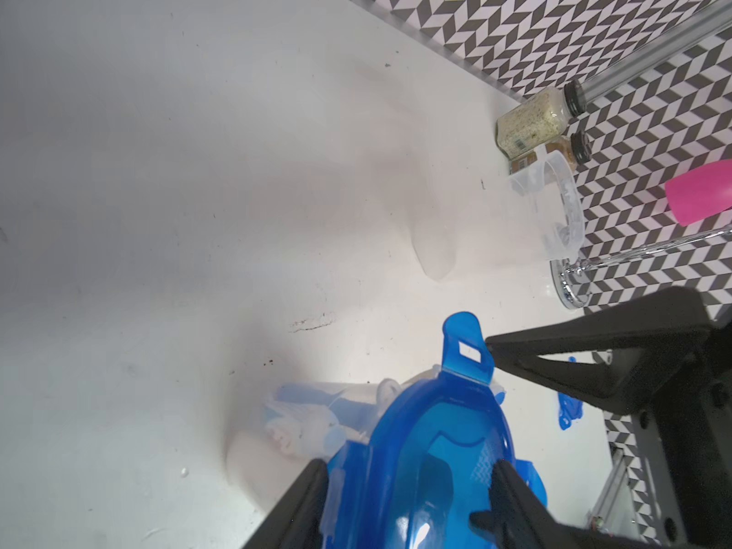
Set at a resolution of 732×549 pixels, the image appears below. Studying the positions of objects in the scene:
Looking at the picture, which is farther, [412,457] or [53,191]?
[53,191]

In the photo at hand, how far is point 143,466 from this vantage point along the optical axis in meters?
0.170

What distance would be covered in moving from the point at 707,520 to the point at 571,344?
0.232ft

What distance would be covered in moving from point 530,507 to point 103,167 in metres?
0.243

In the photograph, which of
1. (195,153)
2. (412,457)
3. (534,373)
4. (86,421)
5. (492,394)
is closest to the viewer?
(412,457)

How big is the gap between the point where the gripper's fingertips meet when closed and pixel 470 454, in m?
0.029

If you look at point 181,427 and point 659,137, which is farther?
point 659,137

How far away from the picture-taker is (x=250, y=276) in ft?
0.729

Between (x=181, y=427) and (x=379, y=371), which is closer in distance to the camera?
(x=181, y=427)

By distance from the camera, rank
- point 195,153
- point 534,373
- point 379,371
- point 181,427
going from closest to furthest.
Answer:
point 534,373
point 181,427
point 195,153
point 379,371

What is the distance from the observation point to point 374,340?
0.902 feet

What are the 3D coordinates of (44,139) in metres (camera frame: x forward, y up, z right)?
(0.177, 0.062, -0.160)

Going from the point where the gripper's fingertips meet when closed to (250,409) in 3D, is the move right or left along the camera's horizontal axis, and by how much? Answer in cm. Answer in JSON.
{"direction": "left", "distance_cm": 8.4}

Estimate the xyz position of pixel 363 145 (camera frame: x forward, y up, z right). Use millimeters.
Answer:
(312, 117, 1)

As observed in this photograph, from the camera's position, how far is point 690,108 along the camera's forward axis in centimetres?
50.7

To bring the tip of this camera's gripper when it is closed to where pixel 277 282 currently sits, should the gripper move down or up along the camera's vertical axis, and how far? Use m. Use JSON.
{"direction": "up", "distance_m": 0.049}

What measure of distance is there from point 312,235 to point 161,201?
9.9cm

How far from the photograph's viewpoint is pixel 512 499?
6.9cm

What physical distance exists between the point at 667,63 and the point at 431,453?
2.605 feet

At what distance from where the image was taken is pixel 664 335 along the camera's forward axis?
0.333 ft

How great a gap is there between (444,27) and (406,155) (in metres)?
0.193

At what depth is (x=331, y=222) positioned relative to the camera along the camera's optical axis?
272mm

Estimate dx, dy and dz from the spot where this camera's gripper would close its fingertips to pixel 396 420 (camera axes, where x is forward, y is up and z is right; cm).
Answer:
(0.2, 1.3, 0.0)

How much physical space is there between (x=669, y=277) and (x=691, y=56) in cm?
36.7

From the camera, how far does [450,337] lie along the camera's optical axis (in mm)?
126

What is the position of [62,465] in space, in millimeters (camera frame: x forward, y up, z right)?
(155, -84, -142)

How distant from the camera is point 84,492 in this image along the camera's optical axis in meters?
0.156
